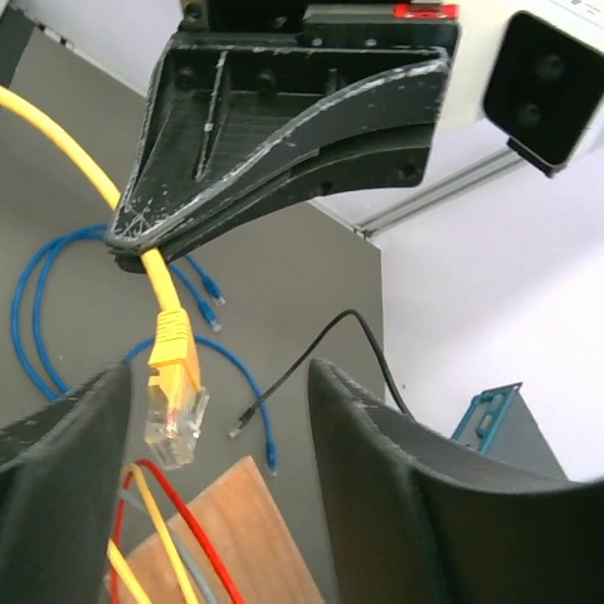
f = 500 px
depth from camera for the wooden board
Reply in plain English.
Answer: The camera is 585 mm from the wooden board.
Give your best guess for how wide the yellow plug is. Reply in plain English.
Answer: The yellow plug: about 14 mm.
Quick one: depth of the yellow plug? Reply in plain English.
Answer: 111 mm.
